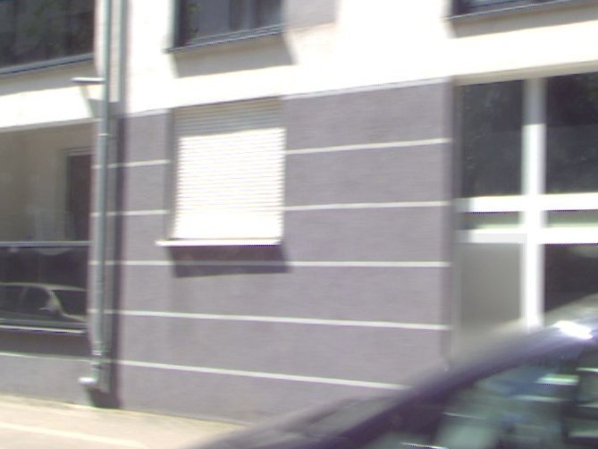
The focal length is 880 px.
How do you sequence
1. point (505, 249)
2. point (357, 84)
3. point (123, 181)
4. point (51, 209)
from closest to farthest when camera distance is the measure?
1. point (505, 249)
2. point (357, 84)
3. point (123, 181)
4. point (51, 209)

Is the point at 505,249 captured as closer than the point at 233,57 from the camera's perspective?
Yes

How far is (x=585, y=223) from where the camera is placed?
22.6ft

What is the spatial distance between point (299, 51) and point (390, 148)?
1352 millimetres

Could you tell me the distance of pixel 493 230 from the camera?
7206 mm

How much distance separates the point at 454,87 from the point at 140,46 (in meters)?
3.63

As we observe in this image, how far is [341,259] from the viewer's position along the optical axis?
787cm

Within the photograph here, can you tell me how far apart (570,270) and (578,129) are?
3.32 metres

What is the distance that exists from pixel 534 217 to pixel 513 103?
2.37 meters

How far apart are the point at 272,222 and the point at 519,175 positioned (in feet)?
9.20

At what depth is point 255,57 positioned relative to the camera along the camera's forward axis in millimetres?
8567

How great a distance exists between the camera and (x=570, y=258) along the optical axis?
8.30 metres

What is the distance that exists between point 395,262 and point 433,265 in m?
0.36

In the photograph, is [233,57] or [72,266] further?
[72,266]

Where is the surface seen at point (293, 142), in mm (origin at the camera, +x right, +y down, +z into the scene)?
(-50, -734, 8251)

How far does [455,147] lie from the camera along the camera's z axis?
7.44 metres

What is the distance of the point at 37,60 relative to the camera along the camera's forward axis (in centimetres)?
1023

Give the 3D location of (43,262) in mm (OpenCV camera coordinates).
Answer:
(-2927, 419, 10157)

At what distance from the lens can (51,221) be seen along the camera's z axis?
1210 centimetres

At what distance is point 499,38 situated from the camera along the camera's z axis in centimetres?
719

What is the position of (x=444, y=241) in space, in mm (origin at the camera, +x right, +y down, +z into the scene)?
(1228, 142, 7362)

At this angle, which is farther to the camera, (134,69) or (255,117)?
(134,69)

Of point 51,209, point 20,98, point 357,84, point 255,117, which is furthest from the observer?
point 51,209
